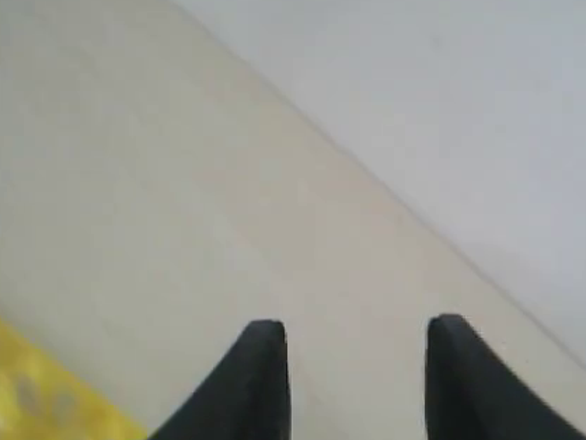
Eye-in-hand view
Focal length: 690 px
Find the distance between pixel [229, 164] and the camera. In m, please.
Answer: 0.461 m
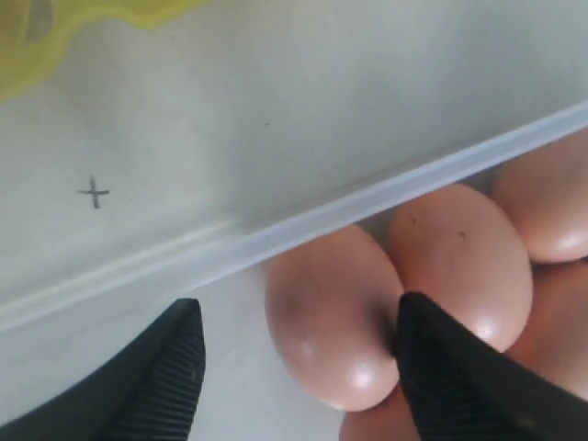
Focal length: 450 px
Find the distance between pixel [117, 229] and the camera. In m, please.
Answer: 0.147 m
